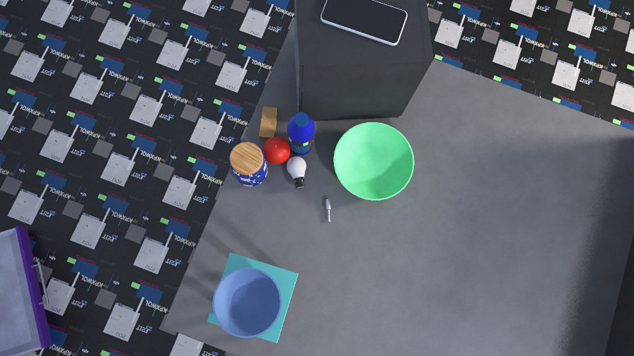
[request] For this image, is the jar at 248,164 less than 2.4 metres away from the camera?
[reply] Yes
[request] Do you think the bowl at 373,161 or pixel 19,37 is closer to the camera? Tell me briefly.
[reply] Going with the bowl at 373,161.
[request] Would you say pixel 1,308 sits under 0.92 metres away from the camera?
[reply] No
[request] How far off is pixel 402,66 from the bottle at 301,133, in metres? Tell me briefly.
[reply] That's roughly 0.26 metres.
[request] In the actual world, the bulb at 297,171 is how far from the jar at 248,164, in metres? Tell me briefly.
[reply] 0.14 metres
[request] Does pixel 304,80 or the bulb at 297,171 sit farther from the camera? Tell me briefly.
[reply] The bulb at 297,171, it's more distant.
